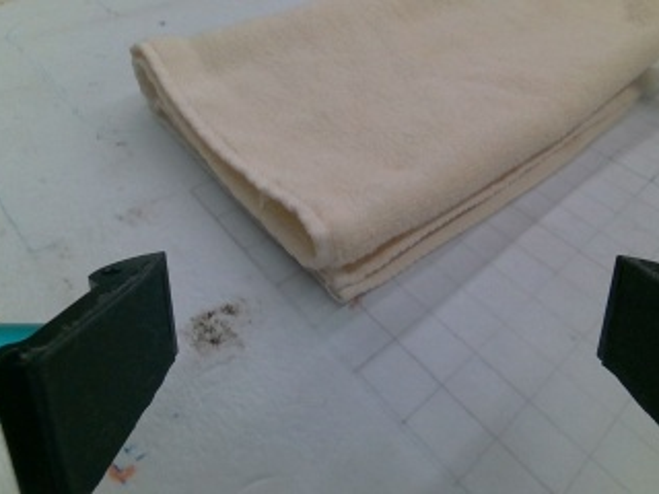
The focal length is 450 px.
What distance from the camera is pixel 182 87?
0.220 metres

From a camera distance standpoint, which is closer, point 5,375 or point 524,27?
point 5,375

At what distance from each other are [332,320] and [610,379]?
105 mm

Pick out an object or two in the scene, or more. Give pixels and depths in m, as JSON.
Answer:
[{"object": "towel", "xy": [400, 132], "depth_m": 0.217}]

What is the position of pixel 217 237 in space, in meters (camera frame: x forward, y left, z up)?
(0.198, 0.049, 0.004)

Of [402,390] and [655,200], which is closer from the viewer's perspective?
[402,390]

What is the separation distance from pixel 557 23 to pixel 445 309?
0.254 metres

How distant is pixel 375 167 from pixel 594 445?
0.132 m

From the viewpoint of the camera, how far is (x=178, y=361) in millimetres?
160

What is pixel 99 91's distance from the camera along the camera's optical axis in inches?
10.54

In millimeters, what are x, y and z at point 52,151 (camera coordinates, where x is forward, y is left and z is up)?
(230, 141, 49)

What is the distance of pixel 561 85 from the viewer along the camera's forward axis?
0.243 metres

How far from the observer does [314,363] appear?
0.530 ft

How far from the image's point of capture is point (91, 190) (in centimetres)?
21.3

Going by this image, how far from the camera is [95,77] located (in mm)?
277

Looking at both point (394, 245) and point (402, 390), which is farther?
point (394, 245)

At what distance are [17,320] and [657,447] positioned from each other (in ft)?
0.759

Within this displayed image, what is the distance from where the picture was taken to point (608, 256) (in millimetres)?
201
